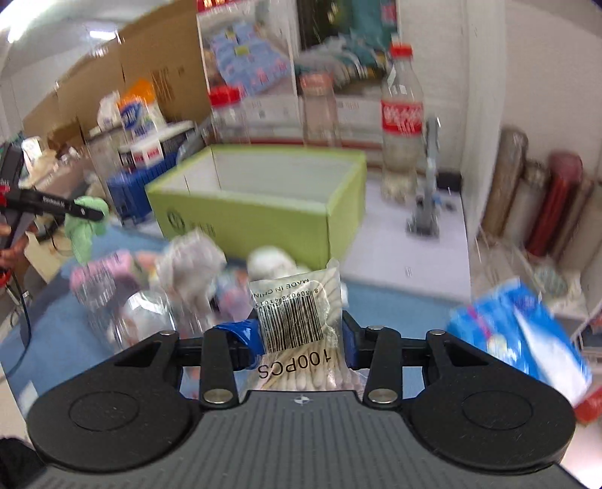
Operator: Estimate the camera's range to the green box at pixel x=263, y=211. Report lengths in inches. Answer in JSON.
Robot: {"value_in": 11.4}
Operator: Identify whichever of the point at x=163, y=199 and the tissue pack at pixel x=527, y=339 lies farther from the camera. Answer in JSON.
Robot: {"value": "point at x=163, y=199"}
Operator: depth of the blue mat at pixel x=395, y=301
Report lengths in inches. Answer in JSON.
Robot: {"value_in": 11.6}
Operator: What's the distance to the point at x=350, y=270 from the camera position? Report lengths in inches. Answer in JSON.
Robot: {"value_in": 12.9}
